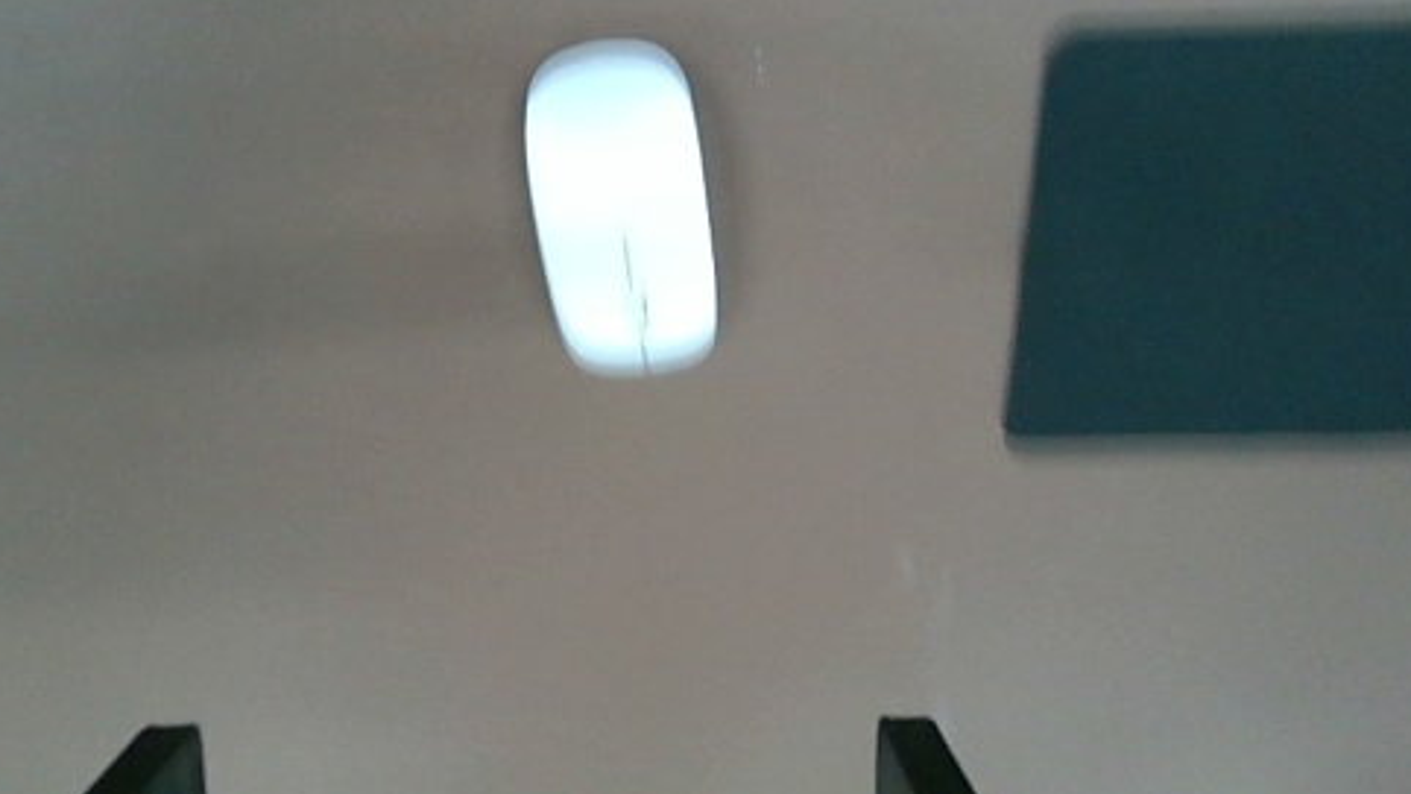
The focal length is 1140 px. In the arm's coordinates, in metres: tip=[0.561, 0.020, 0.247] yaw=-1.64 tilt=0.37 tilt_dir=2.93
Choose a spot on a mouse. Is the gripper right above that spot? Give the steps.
Mouse: pixel (622, 244)
Where the gripper would land: (626, 171)
Gap right in the image ≈ -0.002 m
Gap up in the image ≈ -0.027 m
Image right, in the arm's axes = (cos(yaw), sin(yaw)) = (cos(-1.64), sin(-1.64)) = (-0.069, -0.998)
Image up, in the arm's axes = (-sin(yaw), cos(yaw)) = (0.998, -0.069)
Move = gap right · image right + gap up · image up = -0.002 · (-0.069, -0.998) + (-0.027) · (0.998, -0.069) = (-0.027, 0.004) m
Target = tip + move = (0.561, 0.020) + (-0.027, 0.004) = (0.534, 0.024) m
Length of the move = √((-0.027)² + 0.004²) = 0.027 m
Lined up (within 0.02 m)? 0.027 ≥ 0.02, so no
